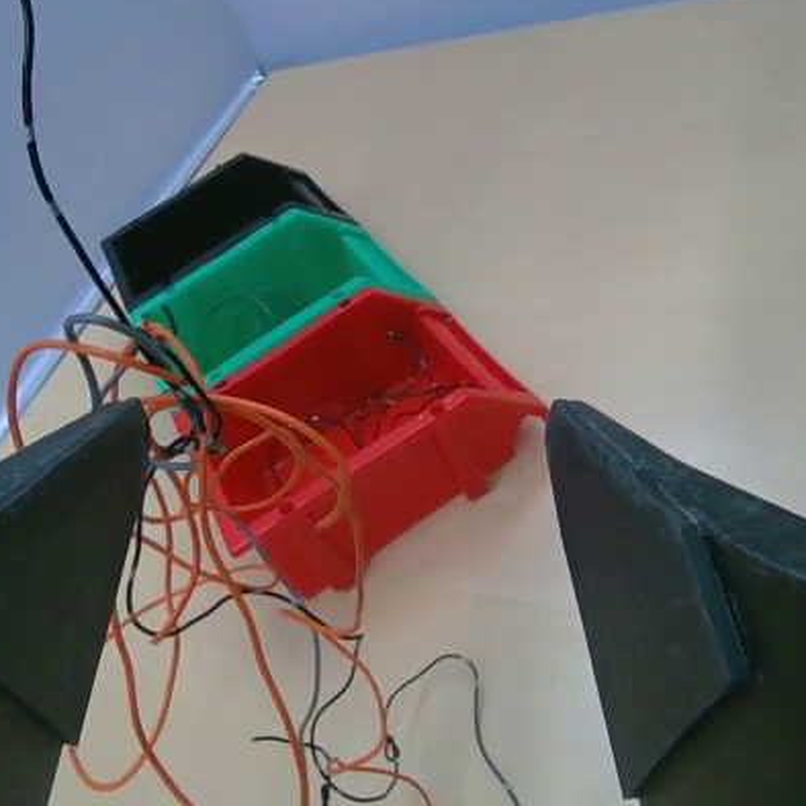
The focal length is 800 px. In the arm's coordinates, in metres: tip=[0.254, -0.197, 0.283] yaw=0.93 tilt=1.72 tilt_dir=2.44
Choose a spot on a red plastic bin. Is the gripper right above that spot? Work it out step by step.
Red plastic bin: at (418, 422)
Where the gripper would land: below the image
Offset right in the image ≈ -0.046 m
Offset up in the image ≈ 0.164 m
Image right, in the arm's axes = (cos(yaw), sin(yaw)) = (cos(0.93), sin(0.93)) = (0.598, 0.802)
Image up, in the arm's axes = (-sin(yaw), cos(yaw)) = (-0.802, 0.598)
Move = offset right * image right + offset up * image up = -0.046 * (0.598, 0.802) + 0.164 * (-0.802, 0.598) = (-0.159, 0.061) m
Goal = tip + move = (0.254, -0.197) + (-0.159, 0.061) = (0.095, -0.136) m
Length of the move = sqrt((-0.159)^2 + 0.061^2) = 0.170 m
Lined up (within 0.02 m)? 0.170 >= 0.02, so no
